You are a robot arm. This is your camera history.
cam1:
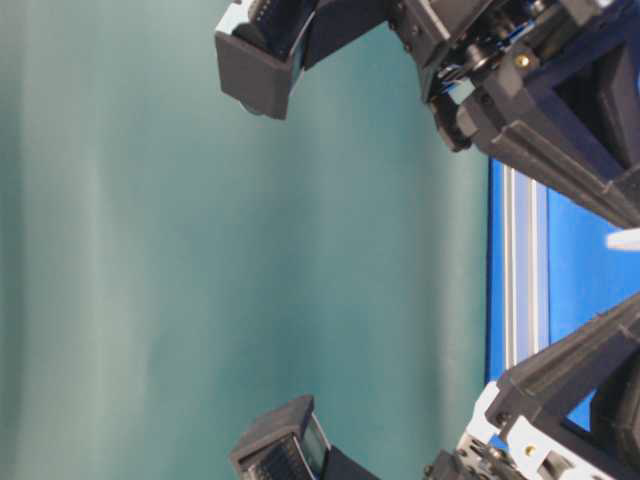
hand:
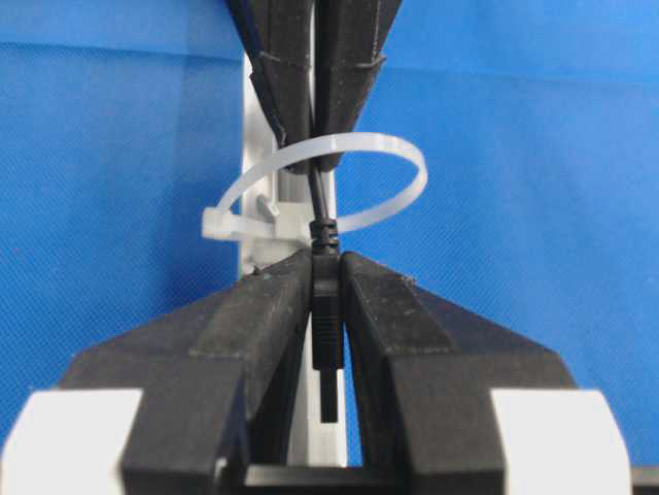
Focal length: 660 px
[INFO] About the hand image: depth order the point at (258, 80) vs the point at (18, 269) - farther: The point at (18, 269).
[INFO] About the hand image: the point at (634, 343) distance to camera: 21.6 cm.
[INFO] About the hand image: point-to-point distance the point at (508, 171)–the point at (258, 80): 13.5 cm.
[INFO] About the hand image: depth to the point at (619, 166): 25.2 cm.
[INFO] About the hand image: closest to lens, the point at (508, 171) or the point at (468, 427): The point at (468, 427).
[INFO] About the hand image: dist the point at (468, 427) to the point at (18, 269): 17.4 cm.
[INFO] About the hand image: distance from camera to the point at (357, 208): 22.8 cm.
